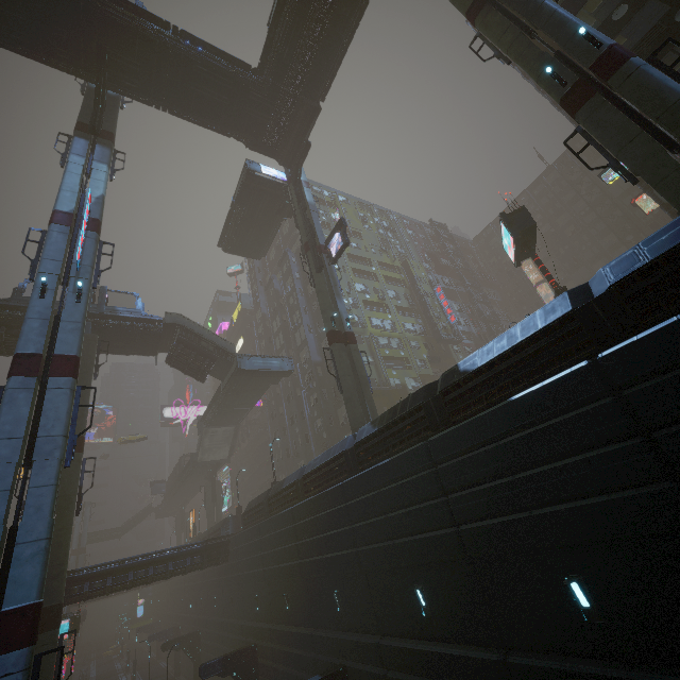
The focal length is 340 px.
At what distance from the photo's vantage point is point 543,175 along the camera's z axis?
68.6 m

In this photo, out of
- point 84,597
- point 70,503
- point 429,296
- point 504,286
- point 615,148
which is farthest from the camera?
point 504,286

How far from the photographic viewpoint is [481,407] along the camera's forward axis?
1105 cm

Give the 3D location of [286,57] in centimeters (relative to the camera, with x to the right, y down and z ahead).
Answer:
(-406, -2136, 2575)

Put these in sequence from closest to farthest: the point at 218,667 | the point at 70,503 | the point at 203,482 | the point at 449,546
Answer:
the point at 449,546, the point at 70,503, the point at 218,667, the point at 203,482

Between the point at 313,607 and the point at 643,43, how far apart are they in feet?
104

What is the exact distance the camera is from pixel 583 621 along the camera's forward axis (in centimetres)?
798

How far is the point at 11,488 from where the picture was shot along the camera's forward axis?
11.9 metres

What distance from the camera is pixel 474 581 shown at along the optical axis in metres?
10.4

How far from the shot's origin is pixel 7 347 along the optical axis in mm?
26281

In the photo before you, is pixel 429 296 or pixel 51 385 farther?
pixel 429 296

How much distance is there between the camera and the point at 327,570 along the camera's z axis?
16.7 m

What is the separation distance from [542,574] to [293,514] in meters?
14.7

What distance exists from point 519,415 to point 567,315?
300cm

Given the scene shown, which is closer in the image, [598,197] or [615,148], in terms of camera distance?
[615,148]

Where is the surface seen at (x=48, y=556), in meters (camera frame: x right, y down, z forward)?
(-9.88, 7.33, 11.52)

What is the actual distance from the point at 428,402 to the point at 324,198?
5076cm

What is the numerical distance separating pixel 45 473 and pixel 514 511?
1597 centimetres

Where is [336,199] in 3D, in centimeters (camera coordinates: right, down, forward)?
(-64, -2436, 5884)

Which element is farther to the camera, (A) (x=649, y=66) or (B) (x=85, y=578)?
(B) (x=85, y=578)

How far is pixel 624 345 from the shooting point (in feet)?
24.9

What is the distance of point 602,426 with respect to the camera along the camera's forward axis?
780 cm

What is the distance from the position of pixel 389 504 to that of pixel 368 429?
11.6 feet
